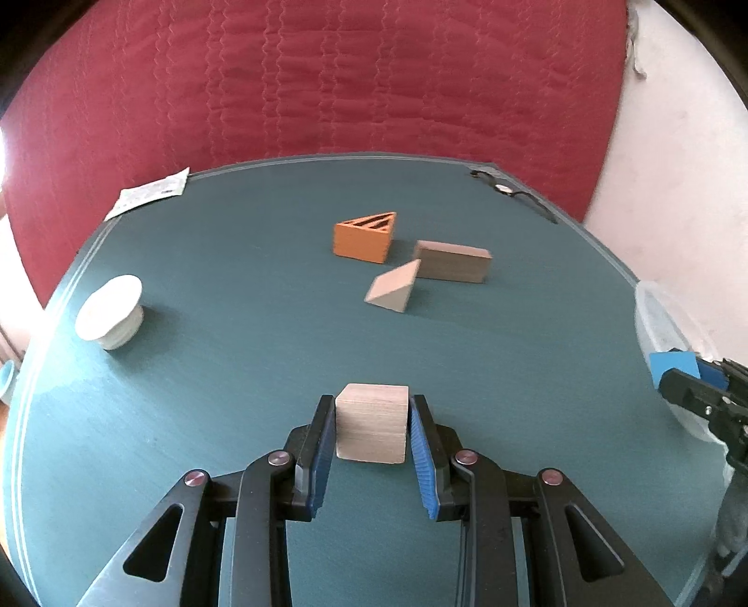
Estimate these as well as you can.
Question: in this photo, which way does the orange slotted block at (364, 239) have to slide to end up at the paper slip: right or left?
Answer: left

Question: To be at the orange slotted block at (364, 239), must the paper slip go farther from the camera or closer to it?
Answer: closer

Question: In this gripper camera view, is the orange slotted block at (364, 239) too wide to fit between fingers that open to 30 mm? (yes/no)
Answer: yes

